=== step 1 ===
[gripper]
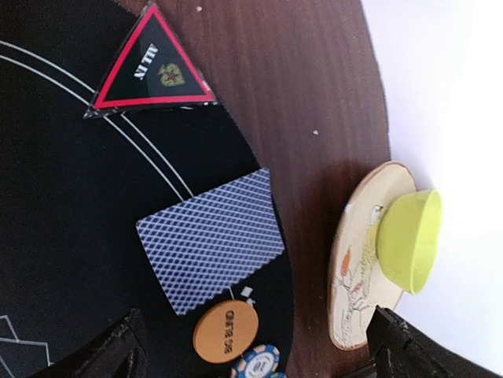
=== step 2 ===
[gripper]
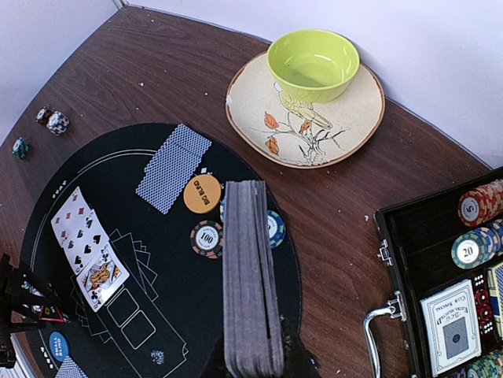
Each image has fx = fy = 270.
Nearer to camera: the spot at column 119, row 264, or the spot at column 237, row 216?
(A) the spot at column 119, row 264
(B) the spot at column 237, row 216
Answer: B
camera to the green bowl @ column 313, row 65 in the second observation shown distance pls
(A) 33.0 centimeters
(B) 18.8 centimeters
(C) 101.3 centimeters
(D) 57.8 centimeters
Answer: A
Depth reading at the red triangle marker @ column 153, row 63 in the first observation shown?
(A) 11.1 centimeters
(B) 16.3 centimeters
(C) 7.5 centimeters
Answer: A
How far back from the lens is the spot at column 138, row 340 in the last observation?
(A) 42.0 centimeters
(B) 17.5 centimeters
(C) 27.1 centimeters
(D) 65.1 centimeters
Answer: C
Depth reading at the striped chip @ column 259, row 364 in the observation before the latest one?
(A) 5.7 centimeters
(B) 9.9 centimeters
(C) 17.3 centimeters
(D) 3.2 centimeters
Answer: C
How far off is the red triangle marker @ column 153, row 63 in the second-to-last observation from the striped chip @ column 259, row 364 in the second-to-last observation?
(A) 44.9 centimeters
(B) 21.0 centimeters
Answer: B
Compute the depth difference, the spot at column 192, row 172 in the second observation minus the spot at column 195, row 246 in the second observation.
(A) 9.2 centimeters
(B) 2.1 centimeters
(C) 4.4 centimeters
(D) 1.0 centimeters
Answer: C
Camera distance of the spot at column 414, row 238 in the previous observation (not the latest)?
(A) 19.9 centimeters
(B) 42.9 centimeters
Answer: A
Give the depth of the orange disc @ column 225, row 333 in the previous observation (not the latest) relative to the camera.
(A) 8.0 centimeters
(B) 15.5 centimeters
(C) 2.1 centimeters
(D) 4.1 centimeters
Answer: B
